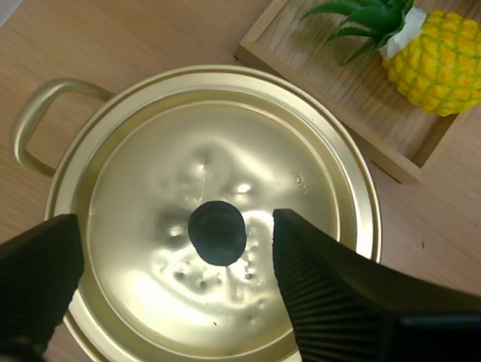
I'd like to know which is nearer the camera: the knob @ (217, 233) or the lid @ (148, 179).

the knob

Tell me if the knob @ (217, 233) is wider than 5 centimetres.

nope

